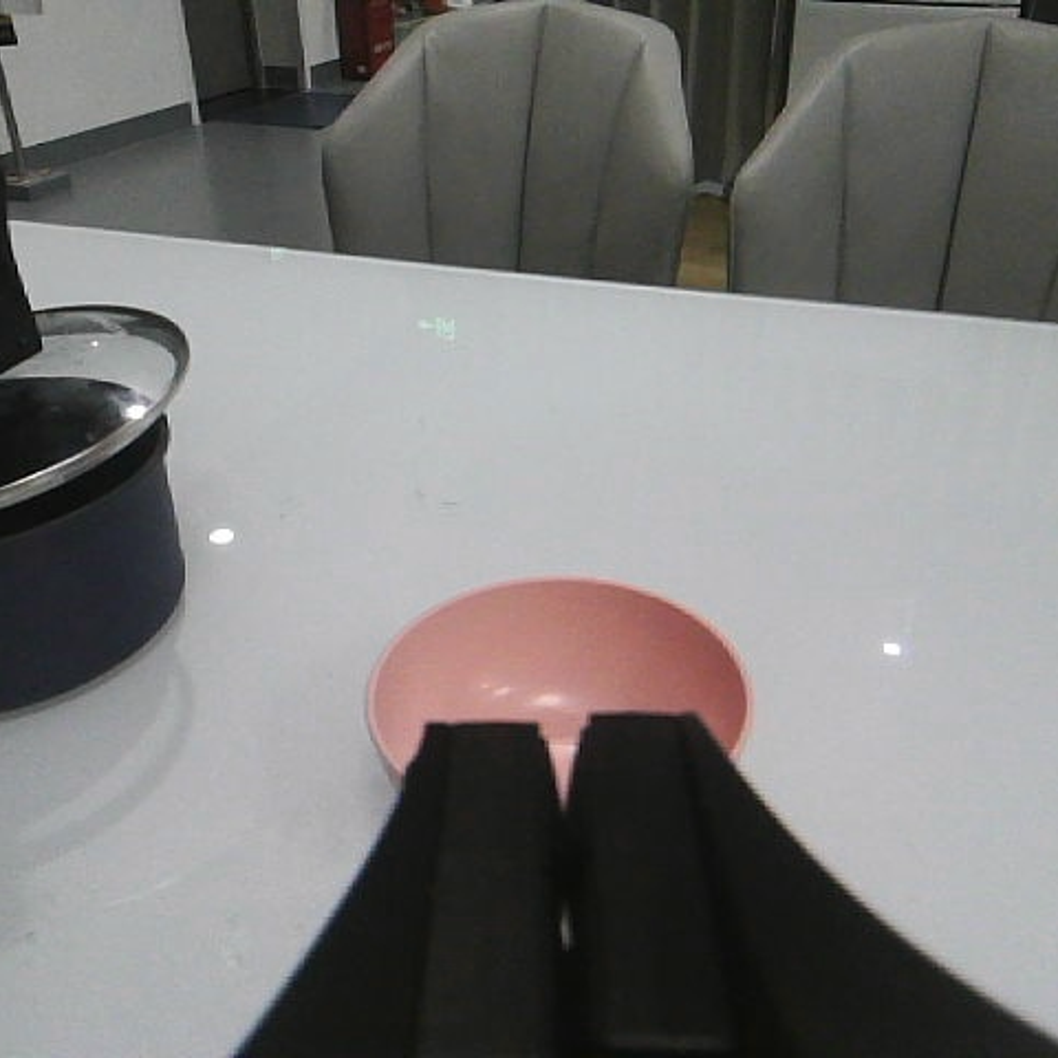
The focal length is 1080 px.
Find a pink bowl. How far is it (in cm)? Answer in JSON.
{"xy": [552, 651], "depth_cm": 43.4}
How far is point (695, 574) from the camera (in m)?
0.542
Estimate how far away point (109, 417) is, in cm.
45.8
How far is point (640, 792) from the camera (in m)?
0.100
